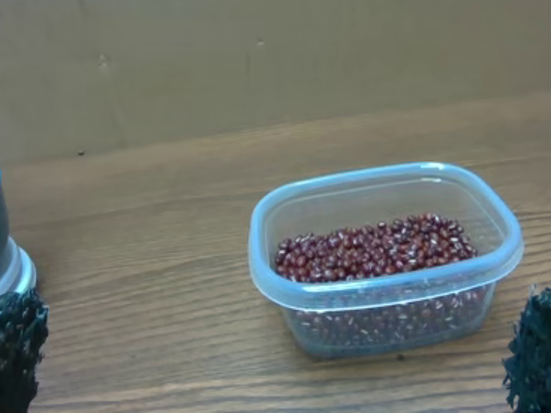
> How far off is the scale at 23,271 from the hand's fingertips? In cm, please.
roughly 35.8 cm
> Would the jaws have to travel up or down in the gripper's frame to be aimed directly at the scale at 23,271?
down
